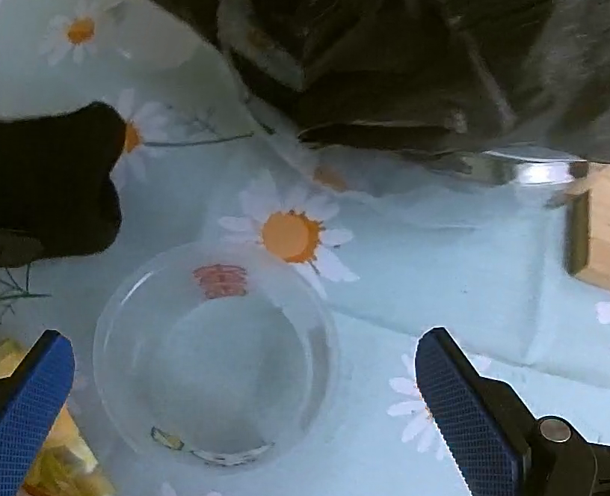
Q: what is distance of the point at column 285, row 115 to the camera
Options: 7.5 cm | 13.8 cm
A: 13.8 cm
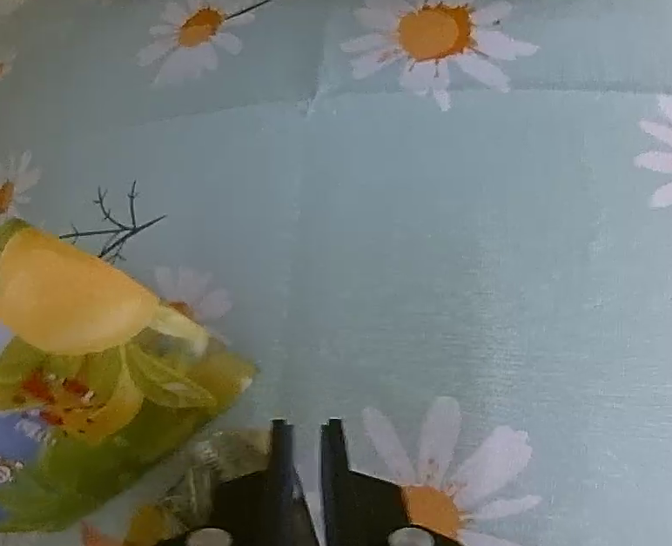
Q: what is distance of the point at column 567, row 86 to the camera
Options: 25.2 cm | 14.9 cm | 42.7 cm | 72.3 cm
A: 14.9 cm
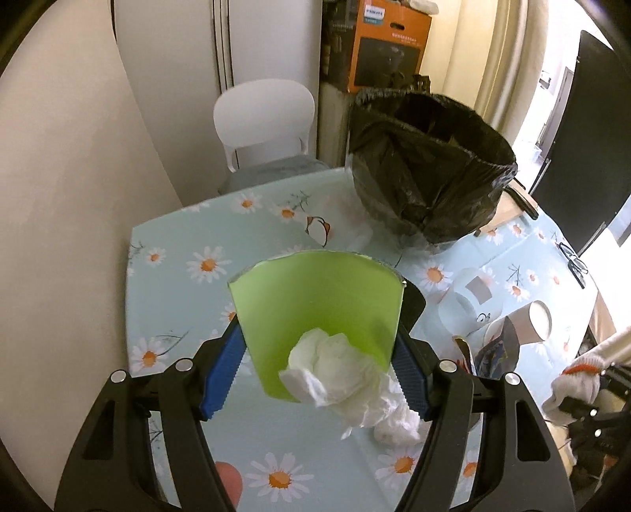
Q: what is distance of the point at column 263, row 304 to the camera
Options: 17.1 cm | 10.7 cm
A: 10.7 cm
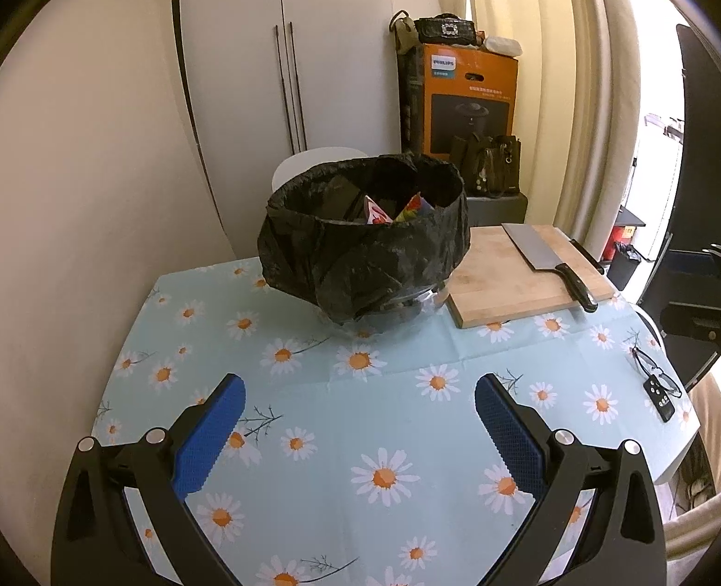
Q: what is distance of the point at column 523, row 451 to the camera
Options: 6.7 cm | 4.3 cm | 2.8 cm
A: 6.7 cm
